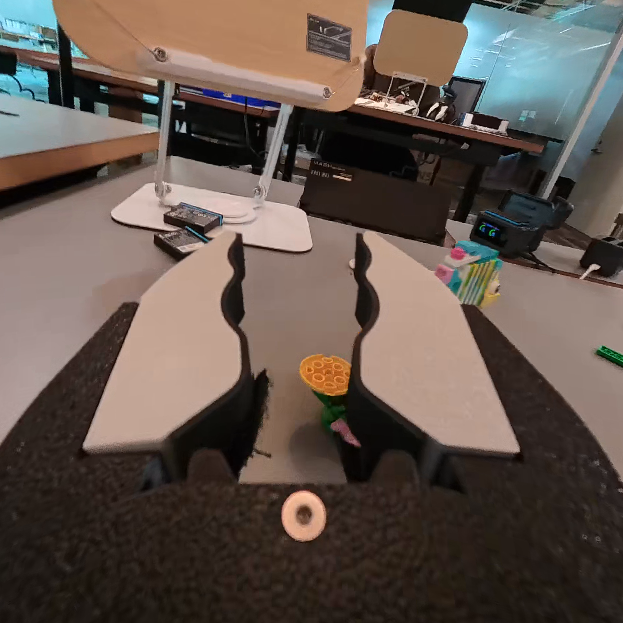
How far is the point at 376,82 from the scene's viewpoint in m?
1.94

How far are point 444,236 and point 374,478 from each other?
62.2 cm

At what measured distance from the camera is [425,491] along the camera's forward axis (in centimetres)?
5.7

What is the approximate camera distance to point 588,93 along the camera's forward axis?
322.4cm

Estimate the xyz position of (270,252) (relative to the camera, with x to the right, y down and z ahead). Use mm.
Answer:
(-45, -70, 393)

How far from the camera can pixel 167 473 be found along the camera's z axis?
0.07 meters

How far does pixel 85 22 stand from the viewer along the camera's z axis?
264 millimetres

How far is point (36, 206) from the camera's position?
0.36m

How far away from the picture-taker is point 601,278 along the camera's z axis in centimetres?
57.2

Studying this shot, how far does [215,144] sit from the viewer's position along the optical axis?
1985 millimetres

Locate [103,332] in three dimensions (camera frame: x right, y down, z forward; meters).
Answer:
(-0.047, 0.004, 0.083)

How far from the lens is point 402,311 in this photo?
9.2 cm

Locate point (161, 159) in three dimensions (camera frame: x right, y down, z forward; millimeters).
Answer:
(-171, -177, 390)

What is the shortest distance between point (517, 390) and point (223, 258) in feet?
0.26

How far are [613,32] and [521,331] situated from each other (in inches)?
176.13
